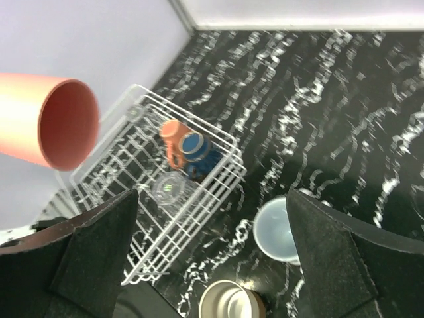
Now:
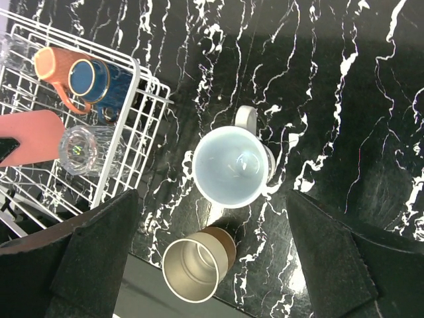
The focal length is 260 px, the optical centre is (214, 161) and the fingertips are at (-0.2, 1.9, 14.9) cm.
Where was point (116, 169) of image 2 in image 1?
[185, 219]
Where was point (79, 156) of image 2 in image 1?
[168, 193]
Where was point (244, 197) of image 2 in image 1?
[290, 255]
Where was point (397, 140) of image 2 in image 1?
out of view
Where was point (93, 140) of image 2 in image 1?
[183, 185]
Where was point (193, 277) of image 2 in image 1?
out of view
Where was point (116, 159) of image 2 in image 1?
[189, 209]
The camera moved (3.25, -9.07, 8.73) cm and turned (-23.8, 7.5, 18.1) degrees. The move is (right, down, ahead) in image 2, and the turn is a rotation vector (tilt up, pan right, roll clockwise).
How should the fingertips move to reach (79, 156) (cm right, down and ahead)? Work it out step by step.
Same point in image 1: (168, 193)
Lens distortion: small
Without the rotation = (168, 193) rotated by (23.8, -7.5, -18.1) degrees = (126, 103)
Shift in y = 103 - 156 = -53 px
Pixels from centre = 103 - 161 = -58 px
Depth = (focal length × move down - pixels from centre × move ahead) / shift = (260 × (-9.07) - (-58) × 8.73) / (-53) = (-2358.2 - (-506.34)) / (-53) = -1851.86 / (-53) = 34.9 cm
Right of the camera ≈ -18.2 cm
Down from the camera ≈ -0.8 cm
From the fingertips = (right, down, depth) - fingertips = (-18.2, -0.8, 34.9) - (-0.2, 1.9, 14.9) = (-18.0, -2.7, 20.0) cm
Between the fingers? no
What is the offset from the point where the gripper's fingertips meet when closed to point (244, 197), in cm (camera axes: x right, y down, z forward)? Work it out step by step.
Same point in image 1: (290, 255)
Lens distortion: small
Without the rotation = (290, 255) rotated by (23.8, -7.5, -18.1) degrees = (259, 123)
Shift in y = 123 - 197 = -74 px
Pixels from centre = 123 - 161 = -38 px
Depth = (focal length × move down - pixels from centre × move ahead) / shift = (260 × (-9.07) - (-38) × 8.73) / (-74) = (-2358.2 - (-331.74)) / (-74) = -2026.46 / (-74) = 27.4 cm
Right of the camera = (x - centre x) × depth / focal length = (244 - 214) × 27.4 / 260 = 3.2 cm
Down from the camera = (y - centre y) × depth / focal length = (197 - 161) × 27.4 / 260 = 3.8 cm
From the fingertips = (right, down, depth) - fingertips = (3.2, 3.8, 27.4) - (-0.2, 1.9, 14.9) = (3.4, 1.9, 12.5) cm
Between the fingers? no
